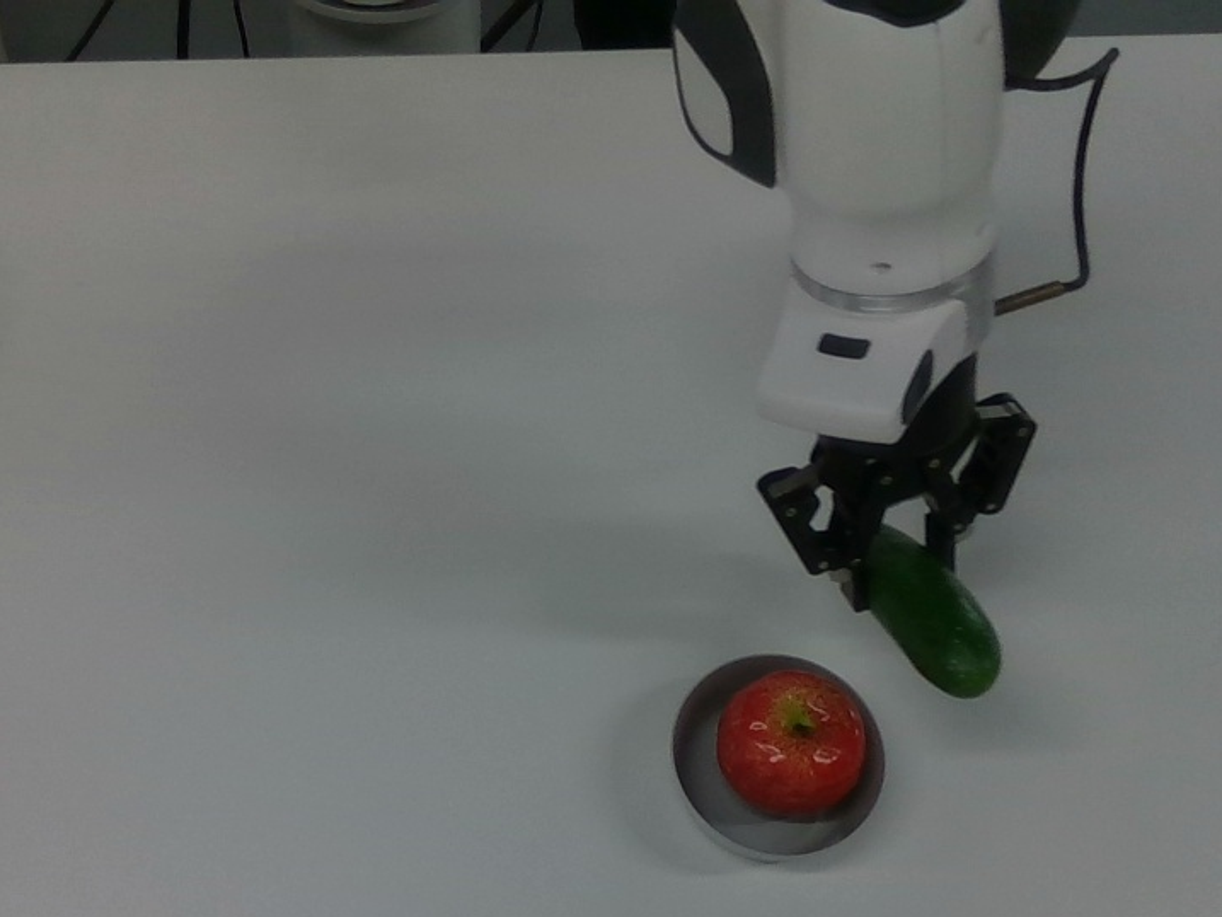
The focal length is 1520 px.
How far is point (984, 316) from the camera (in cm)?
66.4
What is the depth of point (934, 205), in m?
0.60
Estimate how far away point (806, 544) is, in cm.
77.1
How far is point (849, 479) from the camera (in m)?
0.75
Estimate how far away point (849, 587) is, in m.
0.81
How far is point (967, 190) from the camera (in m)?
0.61
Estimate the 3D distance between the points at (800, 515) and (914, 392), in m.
0.12
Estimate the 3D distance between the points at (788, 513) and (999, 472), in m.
0.12
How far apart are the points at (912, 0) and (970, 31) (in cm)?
2.6
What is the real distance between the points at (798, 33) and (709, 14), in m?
0.08
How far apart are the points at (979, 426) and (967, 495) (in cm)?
5.4
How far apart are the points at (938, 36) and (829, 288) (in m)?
0.12
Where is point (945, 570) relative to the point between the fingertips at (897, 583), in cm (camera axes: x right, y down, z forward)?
2.2, -0.7, -1.5
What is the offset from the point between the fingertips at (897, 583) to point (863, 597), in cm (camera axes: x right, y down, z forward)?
-2.3, 0.8, -1.7
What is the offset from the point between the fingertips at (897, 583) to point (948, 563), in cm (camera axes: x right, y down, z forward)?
2.3, -1.1, -1.8
